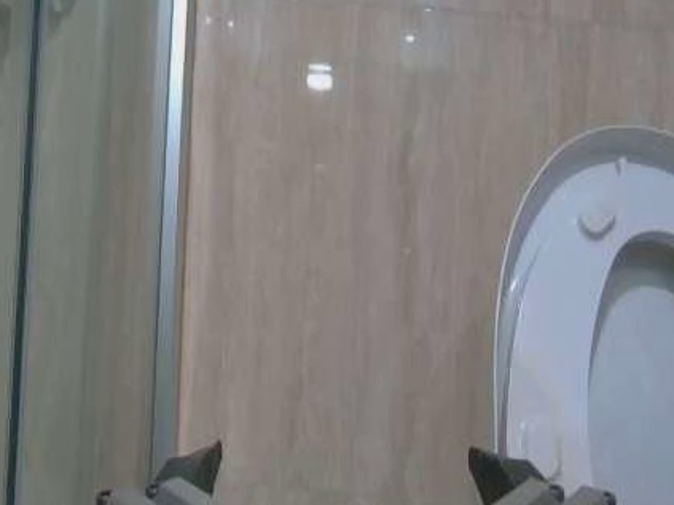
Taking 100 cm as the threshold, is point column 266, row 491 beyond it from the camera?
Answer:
no
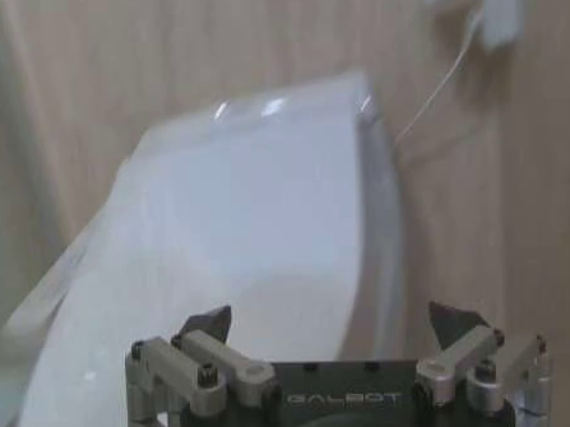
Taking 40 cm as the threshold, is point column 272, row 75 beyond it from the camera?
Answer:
yes
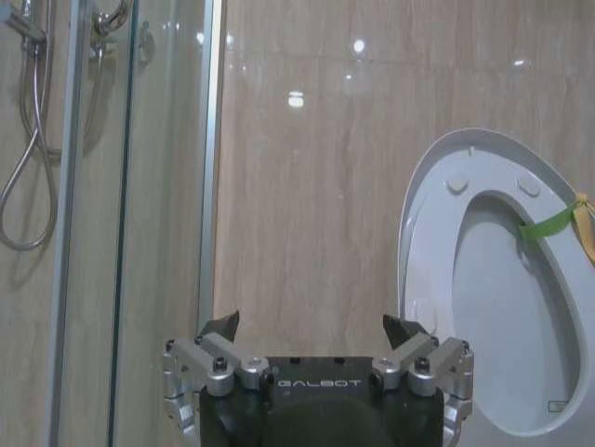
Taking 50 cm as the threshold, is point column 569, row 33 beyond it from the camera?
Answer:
yes
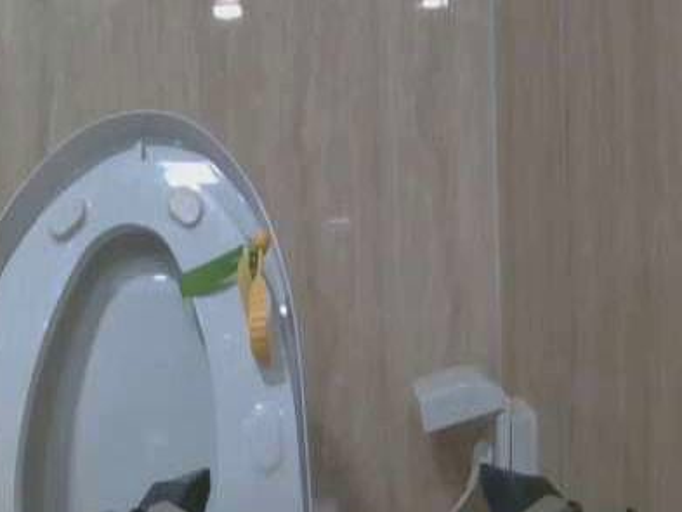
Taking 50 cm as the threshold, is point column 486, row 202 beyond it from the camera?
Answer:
yes
